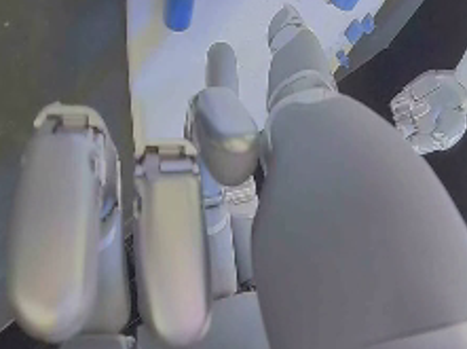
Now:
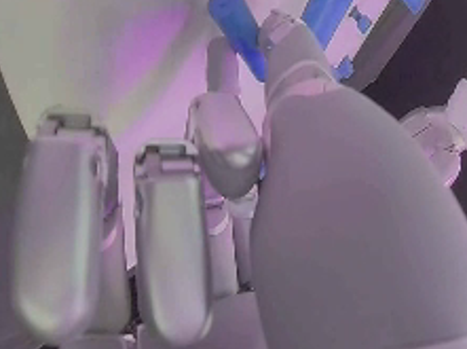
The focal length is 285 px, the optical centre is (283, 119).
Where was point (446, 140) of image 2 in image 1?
[455, 100]
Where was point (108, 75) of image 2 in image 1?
out of view
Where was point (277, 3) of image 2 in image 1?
out of view
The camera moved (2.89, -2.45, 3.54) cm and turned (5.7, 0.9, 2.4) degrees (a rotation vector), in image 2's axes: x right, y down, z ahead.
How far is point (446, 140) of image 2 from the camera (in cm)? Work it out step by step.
Same point in image 1: (455, 100)
Lens distortion: too large to triangulate
Depth by eye ≈ 35.6 cm
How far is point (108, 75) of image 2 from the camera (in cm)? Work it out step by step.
Same point in image 1: out of view, so can't triangulate
Depth by eye ≈ 10.8 cm
